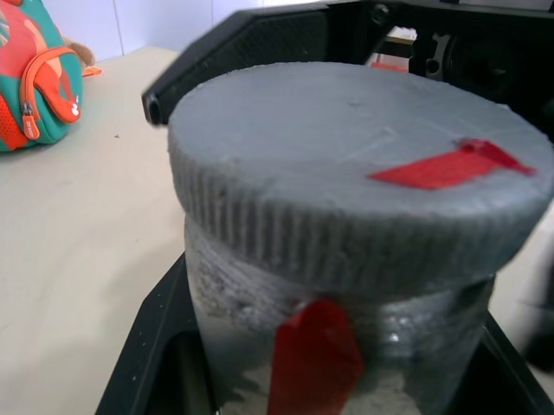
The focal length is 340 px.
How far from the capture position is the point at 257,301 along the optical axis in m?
0.058

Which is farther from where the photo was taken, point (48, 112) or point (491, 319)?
point (48, 112)

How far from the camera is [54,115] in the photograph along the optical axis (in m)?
0.309

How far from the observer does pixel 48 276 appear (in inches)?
8.37

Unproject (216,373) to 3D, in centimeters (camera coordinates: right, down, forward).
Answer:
(-1.1, 3.0, 6.2)

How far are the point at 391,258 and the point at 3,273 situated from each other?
24.9 centimetres

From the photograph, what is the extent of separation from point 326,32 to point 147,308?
8.2cm

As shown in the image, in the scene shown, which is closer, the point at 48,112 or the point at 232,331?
the point at 232,331

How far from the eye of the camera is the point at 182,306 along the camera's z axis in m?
0.065

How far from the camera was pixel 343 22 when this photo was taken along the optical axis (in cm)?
9.4

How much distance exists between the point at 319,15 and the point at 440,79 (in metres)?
0.041

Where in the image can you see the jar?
(345, 372)

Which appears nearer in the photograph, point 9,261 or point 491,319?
point 491,319

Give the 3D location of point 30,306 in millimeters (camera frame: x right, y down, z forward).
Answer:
(-142, 57, 194)

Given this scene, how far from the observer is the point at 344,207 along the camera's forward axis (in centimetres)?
4.9

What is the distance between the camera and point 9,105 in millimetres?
278

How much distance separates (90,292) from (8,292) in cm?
4.6

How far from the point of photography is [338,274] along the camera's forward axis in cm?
5.5
